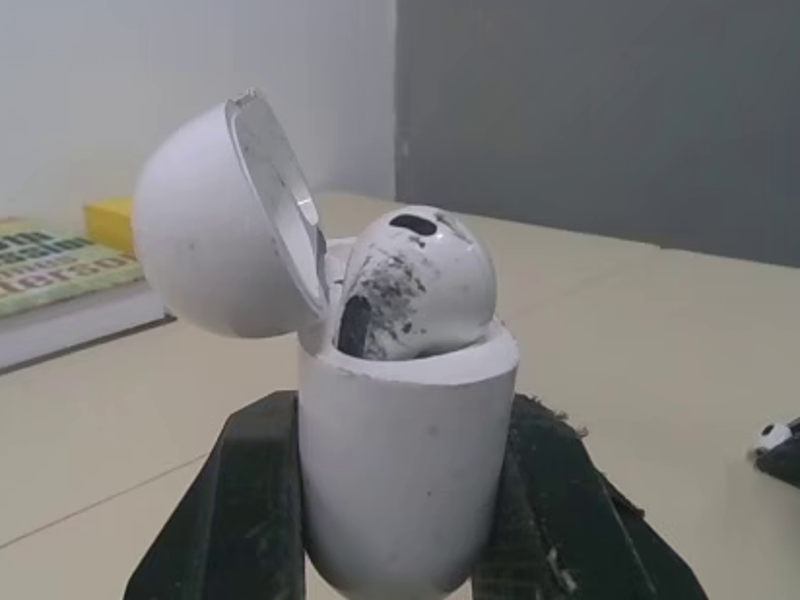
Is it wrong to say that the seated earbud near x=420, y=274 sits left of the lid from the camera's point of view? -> Yes
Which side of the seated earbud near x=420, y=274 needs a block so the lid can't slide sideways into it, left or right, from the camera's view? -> Left
